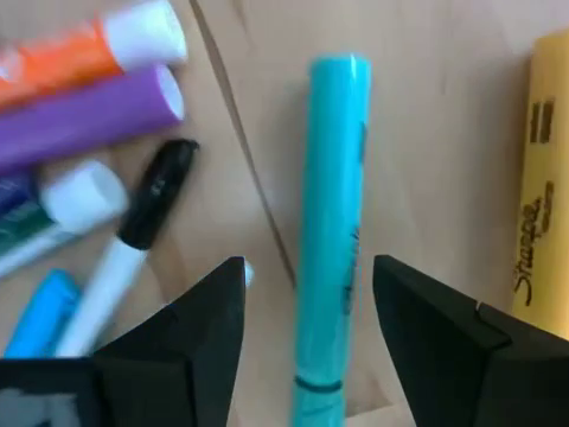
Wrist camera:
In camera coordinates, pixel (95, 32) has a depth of 11 centimeters.
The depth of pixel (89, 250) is 13 centimeters.
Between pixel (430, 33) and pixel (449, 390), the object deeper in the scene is pixel (430, 33).
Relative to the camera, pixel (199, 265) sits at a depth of 13 centimeters.
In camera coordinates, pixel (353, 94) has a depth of 10 centimeters.
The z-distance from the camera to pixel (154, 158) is 12 centimeters.
